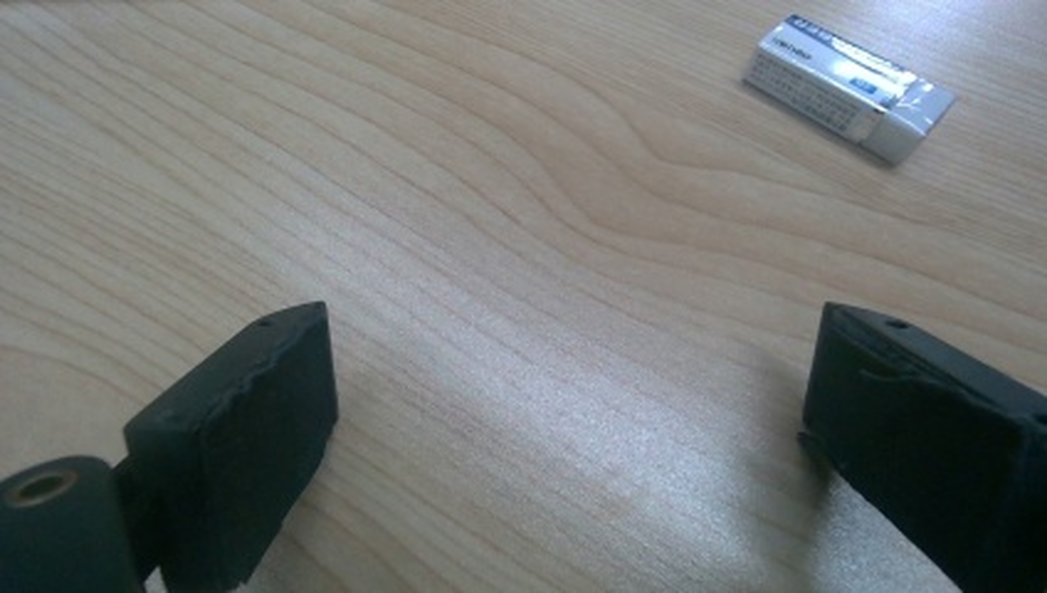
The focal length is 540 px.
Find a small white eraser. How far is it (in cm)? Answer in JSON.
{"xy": [830, 80], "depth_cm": 12.5}
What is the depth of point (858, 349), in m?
0.073
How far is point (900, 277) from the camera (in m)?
0.113
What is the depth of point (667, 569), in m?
0.088
